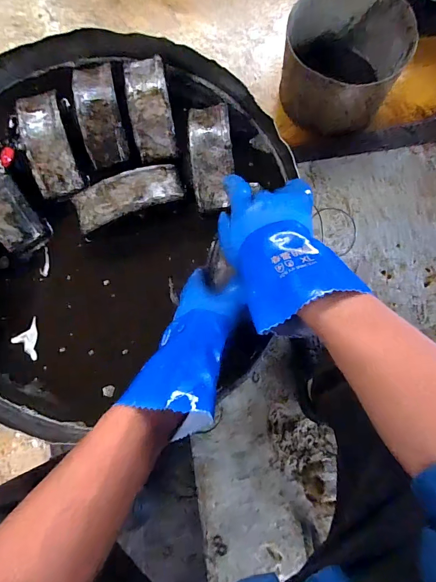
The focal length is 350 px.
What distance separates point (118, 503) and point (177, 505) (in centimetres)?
57.0

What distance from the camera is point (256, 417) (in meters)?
0.813

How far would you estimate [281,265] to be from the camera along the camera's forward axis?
329 millimetres

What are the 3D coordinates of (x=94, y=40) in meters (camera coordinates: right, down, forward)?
(-0.191, -0.388, 0.536)

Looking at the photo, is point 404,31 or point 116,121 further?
point 404,31

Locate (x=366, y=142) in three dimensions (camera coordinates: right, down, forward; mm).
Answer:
(375, -374, 854)

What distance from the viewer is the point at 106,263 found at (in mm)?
640

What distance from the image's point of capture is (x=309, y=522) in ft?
2.597

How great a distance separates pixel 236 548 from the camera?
0.788 m

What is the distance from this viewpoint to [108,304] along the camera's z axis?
0.650m

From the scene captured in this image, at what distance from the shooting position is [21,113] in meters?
0.511

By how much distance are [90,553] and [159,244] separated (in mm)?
500

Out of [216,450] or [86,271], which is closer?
[86,271]

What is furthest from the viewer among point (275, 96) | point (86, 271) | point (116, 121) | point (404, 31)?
point (275, 96)

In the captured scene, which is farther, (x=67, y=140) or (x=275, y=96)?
(x=275, y=96)

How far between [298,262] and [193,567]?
802mm

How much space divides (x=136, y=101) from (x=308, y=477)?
0.838 meters

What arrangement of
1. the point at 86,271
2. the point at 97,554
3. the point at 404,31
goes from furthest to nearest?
the point at 404,31 > the point at 86,271 > the point at 97,554

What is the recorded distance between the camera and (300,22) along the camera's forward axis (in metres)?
0.810

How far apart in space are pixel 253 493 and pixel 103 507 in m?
0.614

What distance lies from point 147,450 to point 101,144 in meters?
0.417

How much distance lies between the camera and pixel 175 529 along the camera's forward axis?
793mm

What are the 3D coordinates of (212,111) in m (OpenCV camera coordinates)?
(-0.008, -0.261, 0.499)
